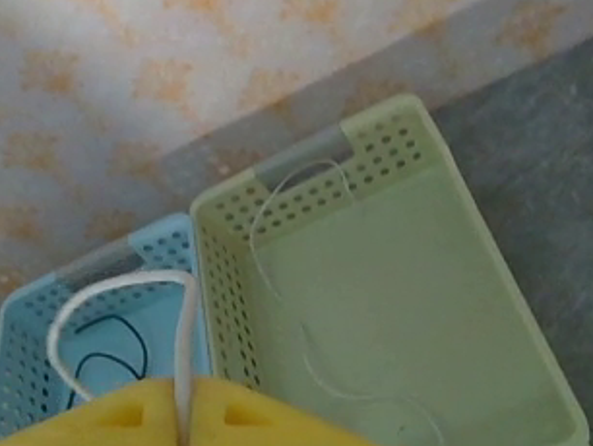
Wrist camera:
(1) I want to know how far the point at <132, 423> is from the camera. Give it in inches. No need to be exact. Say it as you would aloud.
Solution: Three inches
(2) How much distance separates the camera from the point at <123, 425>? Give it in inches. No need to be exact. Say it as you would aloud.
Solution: Three inches
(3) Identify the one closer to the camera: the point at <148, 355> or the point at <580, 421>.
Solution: The point at <580, 421>
